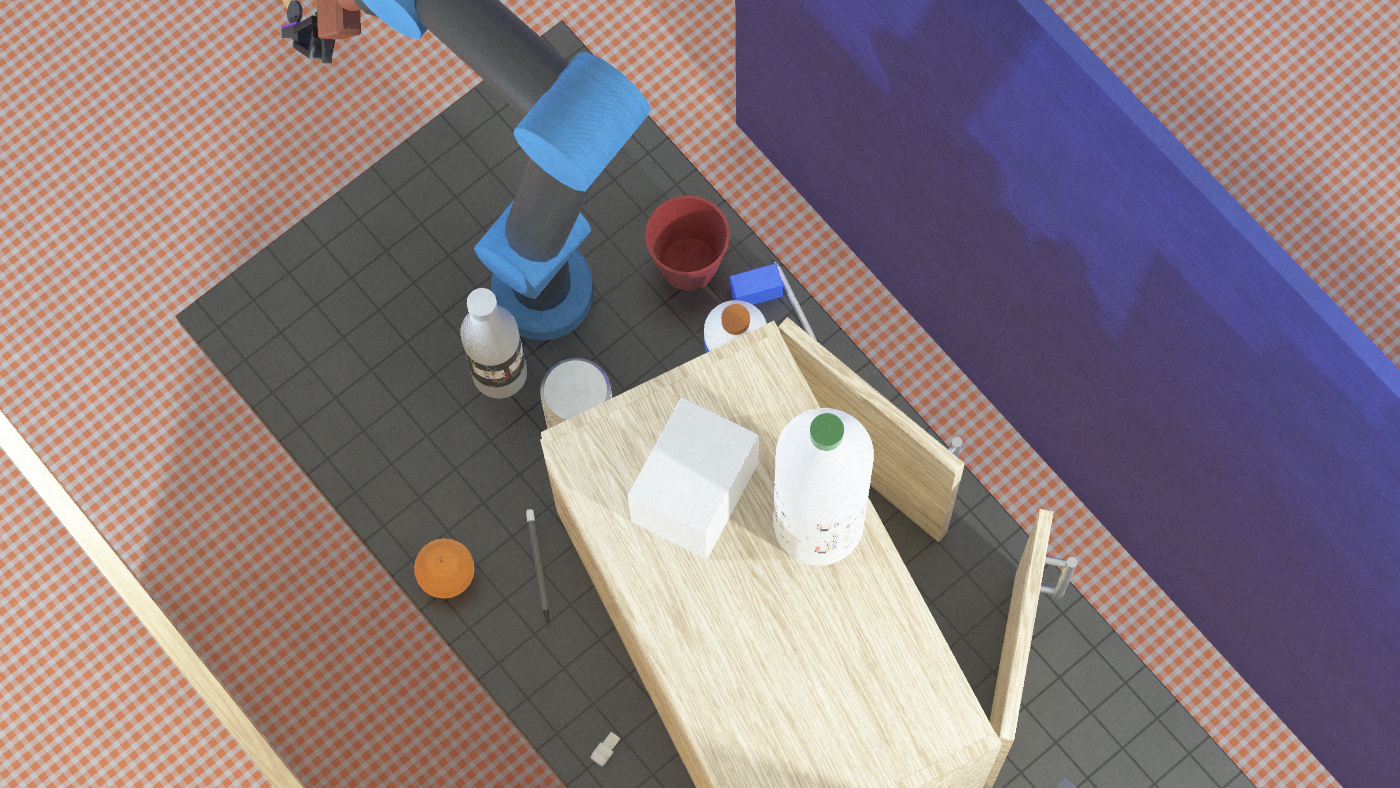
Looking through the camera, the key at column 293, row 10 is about 2.93 m away.
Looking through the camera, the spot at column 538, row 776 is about 3.80 m away.
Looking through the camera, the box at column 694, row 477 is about 2.78 m away.
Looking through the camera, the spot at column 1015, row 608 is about 2.97 m away.
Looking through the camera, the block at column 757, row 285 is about 3.18 m away.
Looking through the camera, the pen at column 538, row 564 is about 3.13 m away.
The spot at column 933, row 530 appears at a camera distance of 3.11 m.
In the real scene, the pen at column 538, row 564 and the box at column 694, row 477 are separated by 0.40 m, point to point.
